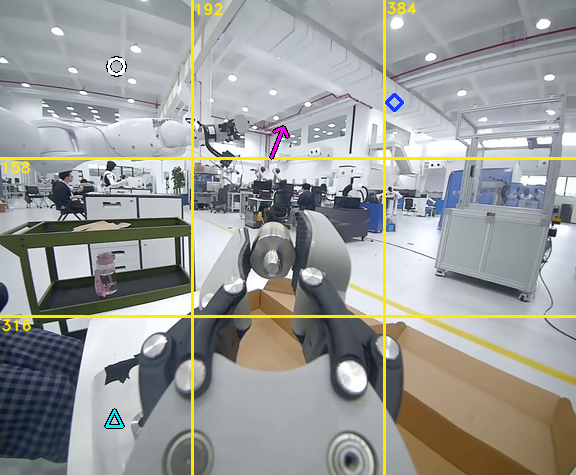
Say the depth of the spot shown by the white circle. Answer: 4.8 meters.
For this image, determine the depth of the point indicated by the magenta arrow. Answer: 6.7 meters.
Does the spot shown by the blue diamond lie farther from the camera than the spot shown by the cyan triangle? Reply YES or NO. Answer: YES.
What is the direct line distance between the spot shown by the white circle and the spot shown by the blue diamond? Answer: 6.6 meters.
